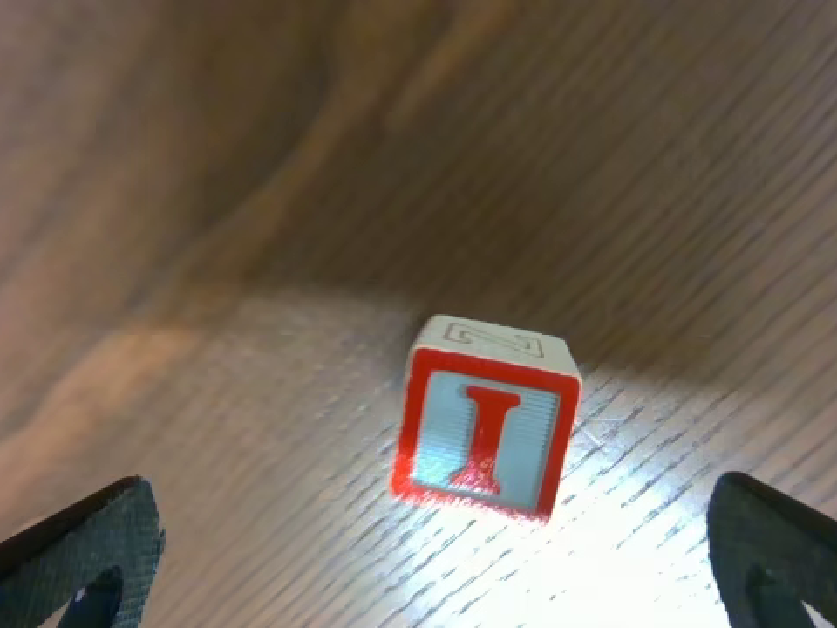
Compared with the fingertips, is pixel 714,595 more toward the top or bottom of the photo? Pixel 714,595 is nearer the bottom of the photo than the fingertips.
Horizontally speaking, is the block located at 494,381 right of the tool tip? yes
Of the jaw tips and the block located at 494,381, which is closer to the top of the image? The block located at 494,381 is closer to the top edge than the jaw tips.
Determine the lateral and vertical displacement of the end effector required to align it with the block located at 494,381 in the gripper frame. To center the block located at 494,381 on the tool axis, the gripper moves 0.5 inches right and 0.8 inches up.
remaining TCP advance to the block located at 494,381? The approach-axis offset between the TCP and the block located at 494,381 is 0.4 inches.
